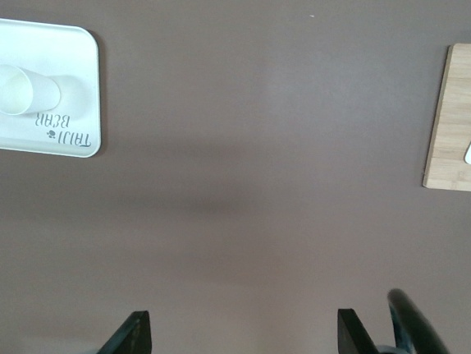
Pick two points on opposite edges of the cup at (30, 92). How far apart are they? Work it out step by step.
Physical span ≈ 6.5 cm
Opposite edges: (30, 71), (30, 112)
Span in pixels = 112 − 71 = 41 px
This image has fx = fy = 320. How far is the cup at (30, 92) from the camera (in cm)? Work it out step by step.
Depth = focal length × physical span ÷ span in pixels = 320 × 6.5 ÷ 41 = 50.7 cm
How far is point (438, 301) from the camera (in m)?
0.635
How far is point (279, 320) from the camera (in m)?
0.664
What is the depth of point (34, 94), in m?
0.497
